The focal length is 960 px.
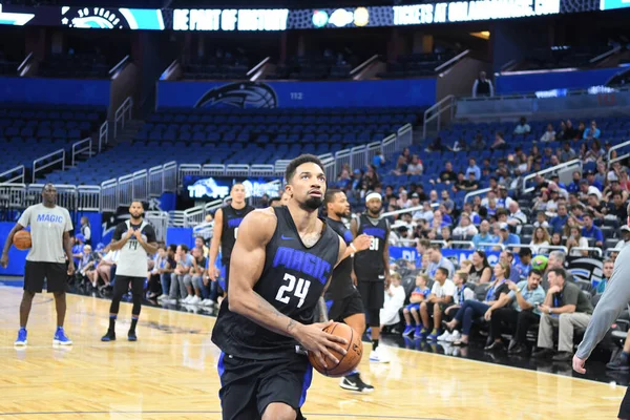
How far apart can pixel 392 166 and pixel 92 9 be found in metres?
14.8

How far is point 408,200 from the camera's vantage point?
20.0m

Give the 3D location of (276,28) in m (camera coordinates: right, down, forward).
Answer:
(-1.33, -6.30, 33.47)

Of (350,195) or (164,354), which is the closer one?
(164,354)

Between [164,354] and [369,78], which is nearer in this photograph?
[164,354]

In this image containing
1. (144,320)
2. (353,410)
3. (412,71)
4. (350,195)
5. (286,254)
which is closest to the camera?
(286,254)

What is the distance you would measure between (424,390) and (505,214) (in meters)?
8.04

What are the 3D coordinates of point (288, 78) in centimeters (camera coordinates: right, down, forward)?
(-94, -461, 3369)

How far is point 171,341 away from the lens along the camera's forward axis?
40.3 feet

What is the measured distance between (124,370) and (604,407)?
4.56 meters

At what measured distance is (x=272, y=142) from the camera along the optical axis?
30.0 meters

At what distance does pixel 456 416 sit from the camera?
7723 millimetres

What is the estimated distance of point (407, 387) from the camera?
29.7 feet

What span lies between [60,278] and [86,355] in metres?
0.98

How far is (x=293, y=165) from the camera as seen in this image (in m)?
4.70

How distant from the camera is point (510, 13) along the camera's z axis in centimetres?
2933

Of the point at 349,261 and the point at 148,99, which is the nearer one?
the point at 349,261

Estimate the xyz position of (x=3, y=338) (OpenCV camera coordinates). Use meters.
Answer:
(-3.82, 1.58, 11.82)

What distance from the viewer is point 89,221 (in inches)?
985

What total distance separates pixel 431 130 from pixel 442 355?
18.3 metres

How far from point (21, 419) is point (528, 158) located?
52.3 feet

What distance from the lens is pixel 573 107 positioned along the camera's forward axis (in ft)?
86.2

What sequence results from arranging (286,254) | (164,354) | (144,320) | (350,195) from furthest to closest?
(350,195) > (144,320) > (164,354) > (286,254)
